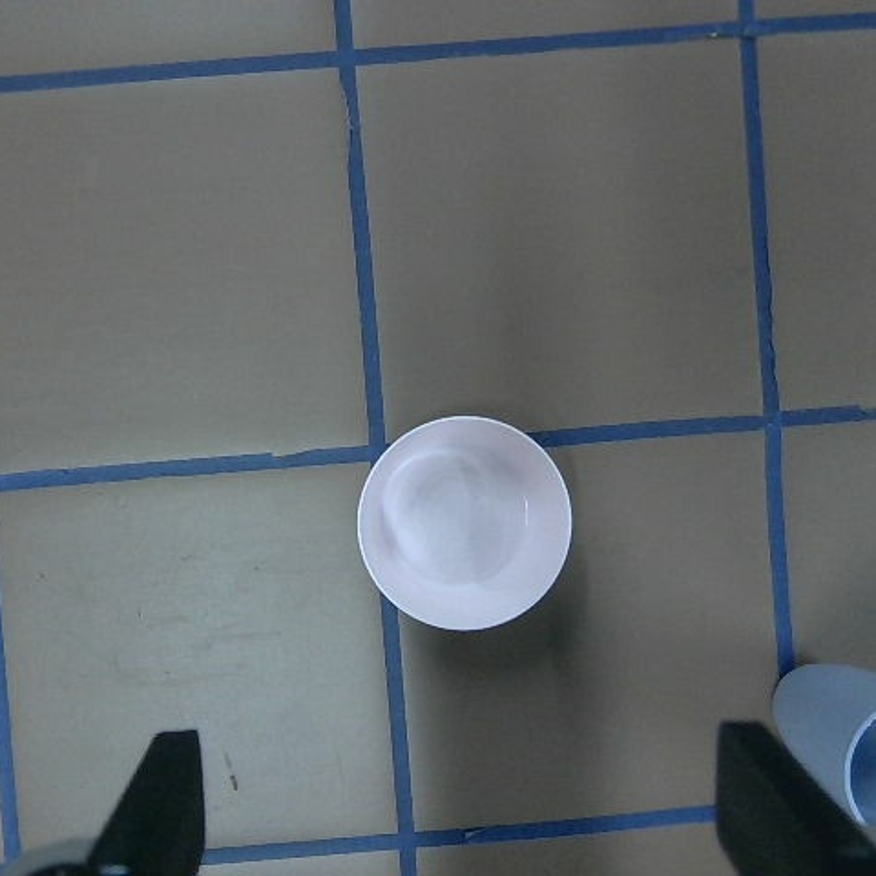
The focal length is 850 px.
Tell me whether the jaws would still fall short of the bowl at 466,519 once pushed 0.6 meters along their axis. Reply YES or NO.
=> NO
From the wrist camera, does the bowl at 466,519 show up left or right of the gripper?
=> right
